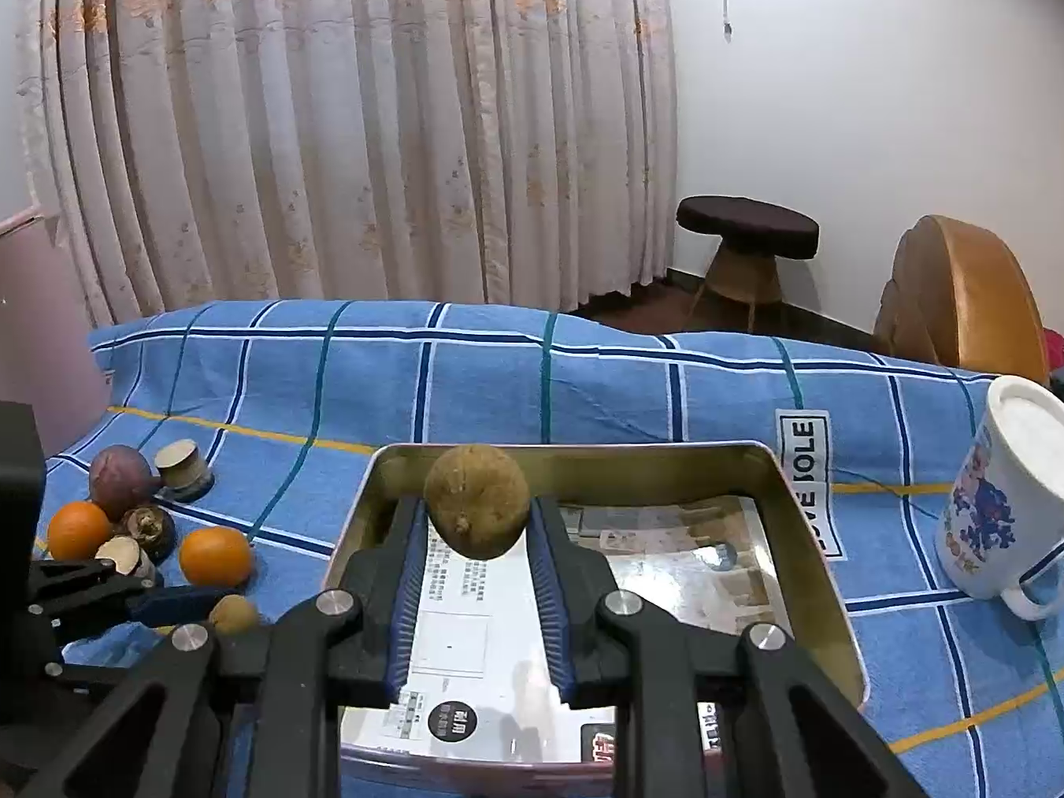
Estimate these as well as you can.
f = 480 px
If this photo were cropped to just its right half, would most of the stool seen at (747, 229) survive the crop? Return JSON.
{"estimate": "yes"}
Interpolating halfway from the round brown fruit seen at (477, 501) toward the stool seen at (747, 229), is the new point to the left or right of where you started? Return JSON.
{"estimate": "right"}
